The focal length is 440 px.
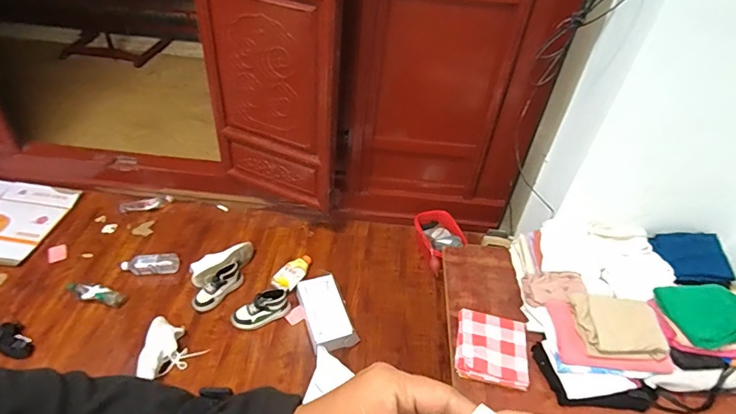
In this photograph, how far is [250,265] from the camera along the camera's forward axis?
1.76m

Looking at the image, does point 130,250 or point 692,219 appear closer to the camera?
point 692,219

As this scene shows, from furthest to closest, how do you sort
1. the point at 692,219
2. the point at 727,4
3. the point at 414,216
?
the point at 414,216 > the point at 692,219 > the point at 727,4

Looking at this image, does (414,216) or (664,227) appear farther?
(414,216)

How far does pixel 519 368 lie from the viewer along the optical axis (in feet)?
3.81

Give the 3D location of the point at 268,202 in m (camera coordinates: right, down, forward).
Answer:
(-0.435, -0.022, 1.940)

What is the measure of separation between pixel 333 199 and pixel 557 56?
101.3 centimetres

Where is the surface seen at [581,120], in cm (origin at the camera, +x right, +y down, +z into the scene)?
(66.1, -26.9, 137.8)

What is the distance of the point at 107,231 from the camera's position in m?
1.87

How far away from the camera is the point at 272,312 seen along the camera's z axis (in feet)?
5.15

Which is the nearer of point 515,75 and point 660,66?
point 660,66

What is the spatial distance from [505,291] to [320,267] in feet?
2.41

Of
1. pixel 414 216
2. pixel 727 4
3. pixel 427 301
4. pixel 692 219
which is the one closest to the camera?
pixel 727 4

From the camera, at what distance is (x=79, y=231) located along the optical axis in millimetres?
1865

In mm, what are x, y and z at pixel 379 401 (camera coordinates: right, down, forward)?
(6, 110, 253)

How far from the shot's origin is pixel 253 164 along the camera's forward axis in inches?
70.65

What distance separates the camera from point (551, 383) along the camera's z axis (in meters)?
1.15

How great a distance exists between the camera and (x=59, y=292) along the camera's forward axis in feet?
5.33

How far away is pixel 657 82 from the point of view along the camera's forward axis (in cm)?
118.7

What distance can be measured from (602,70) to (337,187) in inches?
41.45

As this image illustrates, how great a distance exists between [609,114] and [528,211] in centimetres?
54.9

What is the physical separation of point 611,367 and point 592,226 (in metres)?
0.45

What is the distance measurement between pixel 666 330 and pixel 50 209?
2.29m
